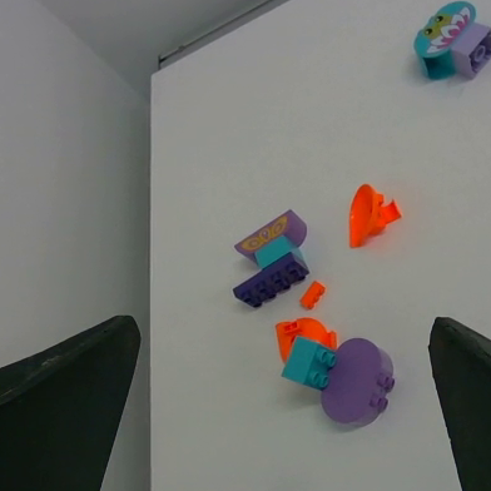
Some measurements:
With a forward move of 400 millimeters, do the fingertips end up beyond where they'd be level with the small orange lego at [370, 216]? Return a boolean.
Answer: true
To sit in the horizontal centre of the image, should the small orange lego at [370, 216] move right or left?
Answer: left
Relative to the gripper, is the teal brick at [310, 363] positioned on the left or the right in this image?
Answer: right
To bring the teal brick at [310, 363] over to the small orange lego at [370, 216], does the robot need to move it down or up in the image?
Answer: up
